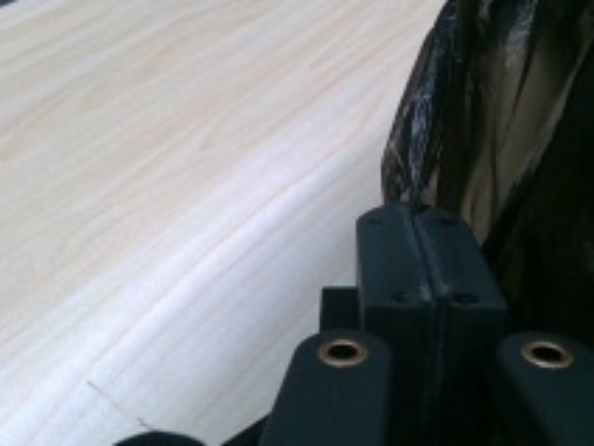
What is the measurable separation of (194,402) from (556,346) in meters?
0.190

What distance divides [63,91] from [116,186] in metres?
0.082

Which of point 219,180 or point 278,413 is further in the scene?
point 219,180

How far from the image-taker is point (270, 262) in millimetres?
284

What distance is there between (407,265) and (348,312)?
0.012 meters

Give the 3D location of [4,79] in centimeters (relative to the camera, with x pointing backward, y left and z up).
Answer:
(-35.3, 16.2, 8.0)

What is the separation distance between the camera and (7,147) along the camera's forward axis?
0.319 meters

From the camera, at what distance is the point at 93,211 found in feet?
0.969

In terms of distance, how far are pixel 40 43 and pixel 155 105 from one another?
9.0cm

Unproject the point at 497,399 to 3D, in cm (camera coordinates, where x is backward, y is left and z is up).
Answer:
(-7.0, -2.4, -2.1)

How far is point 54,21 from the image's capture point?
39.2 centimetres

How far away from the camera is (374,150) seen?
13.29 inches

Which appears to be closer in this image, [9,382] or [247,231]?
[9,382]

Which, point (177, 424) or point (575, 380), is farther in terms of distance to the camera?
point (177, 424)

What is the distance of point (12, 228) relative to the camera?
0.286 m

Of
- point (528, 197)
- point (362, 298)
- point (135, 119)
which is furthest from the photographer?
point (135, 119)

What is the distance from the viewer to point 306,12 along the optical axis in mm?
424

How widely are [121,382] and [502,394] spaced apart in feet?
0.658

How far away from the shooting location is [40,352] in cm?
24.8

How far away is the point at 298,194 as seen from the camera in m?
0.312

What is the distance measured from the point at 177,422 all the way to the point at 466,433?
0.172 metres

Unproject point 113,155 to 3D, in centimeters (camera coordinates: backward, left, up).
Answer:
(-32.1, 9.3, 3.5)

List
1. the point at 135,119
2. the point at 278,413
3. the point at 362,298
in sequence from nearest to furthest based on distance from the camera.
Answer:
the point at 278,413 → the point at 362,298 → the point at 135,119
